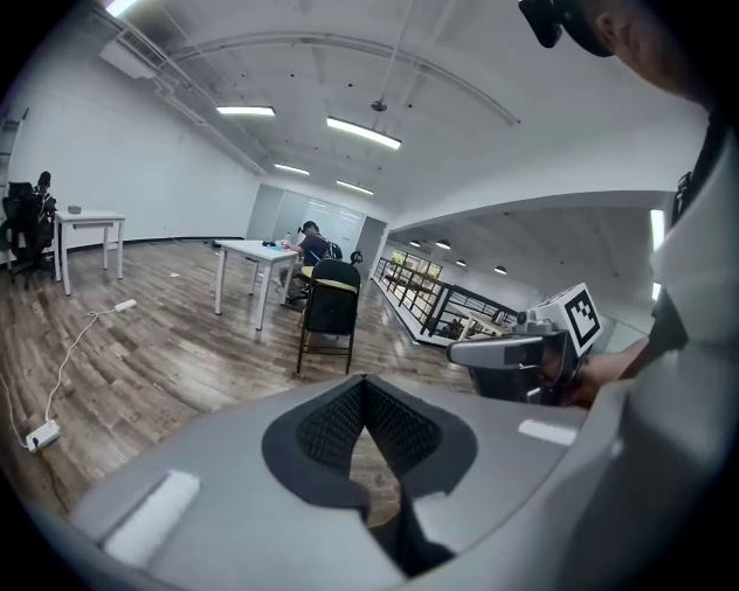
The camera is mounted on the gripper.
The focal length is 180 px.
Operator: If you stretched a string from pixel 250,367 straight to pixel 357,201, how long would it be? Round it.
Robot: The distance is about 569 cm.
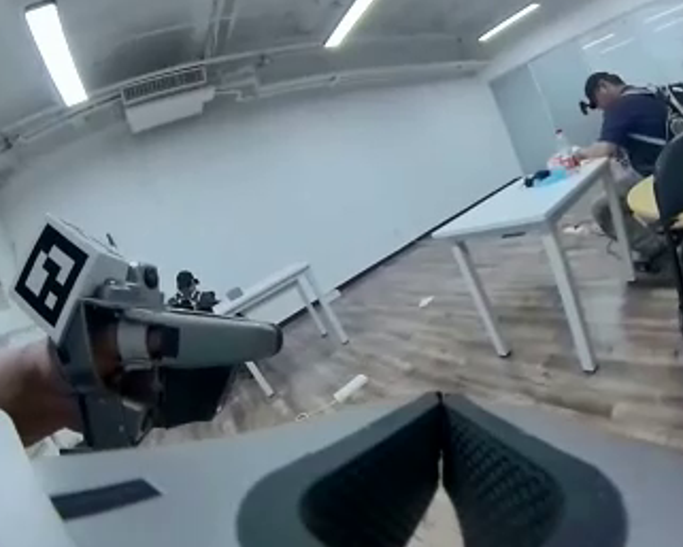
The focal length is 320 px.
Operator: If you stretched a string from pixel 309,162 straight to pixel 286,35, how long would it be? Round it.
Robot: The distance is about 183 cm.
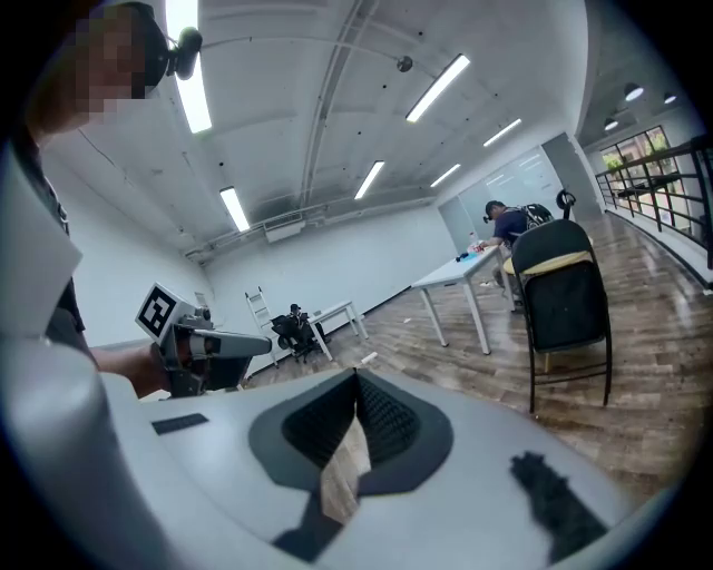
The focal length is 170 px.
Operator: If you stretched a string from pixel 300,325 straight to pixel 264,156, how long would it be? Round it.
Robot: The distance is about 308 cm.
